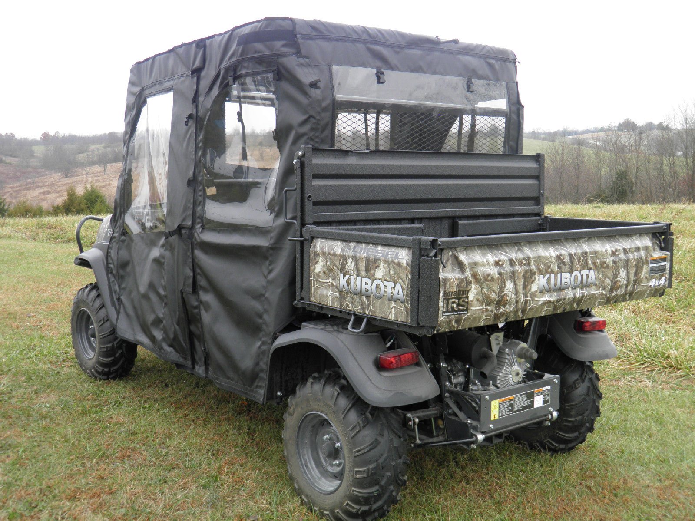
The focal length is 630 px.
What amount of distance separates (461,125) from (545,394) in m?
1.91

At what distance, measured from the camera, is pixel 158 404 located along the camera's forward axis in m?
4.93

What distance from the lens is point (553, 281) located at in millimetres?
3068

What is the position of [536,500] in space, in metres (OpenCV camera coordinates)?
(1.04, 1.32, 3.49)

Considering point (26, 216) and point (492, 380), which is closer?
point (492, 380)

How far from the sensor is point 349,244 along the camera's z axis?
3.01 metres

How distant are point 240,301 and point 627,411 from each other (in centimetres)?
309

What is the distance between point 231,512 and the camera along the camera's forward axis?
3.38 m

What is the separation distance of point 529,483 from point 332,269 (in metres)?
1.77

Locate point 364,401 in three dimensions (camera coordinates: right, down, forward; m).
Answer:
(0.08, 0.69, 3.11)

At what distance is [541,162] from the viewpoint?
14.4 feet

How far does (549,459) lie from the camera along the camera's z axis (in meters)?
3.97

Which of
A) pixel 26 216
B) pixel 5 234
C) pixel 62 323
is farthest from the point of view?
pixel 26 216

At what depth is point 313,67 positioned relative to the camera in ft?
11.5

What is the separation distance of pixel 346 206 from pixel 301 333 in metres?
0.76

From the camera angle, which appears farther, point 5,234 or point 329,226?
point 5,234

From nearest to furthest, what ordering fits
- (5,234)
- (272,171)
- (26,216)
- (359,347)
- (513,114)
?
1. (359,347)
2. (272,171)
3. (513,114)
4. (5,234)
5. (26,216)

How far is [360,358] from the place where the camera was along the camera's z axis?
119 inches

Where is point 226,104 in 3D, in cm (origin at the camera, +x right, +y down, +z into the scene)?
(-74, -95, 387)

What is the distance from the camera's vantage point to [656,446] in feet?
13.7

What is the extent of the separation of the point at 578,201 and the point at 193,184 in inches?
1343

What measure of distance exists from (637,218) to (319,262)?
11661mm

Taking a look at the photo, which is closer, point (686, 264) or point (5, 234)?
point (686, 264)
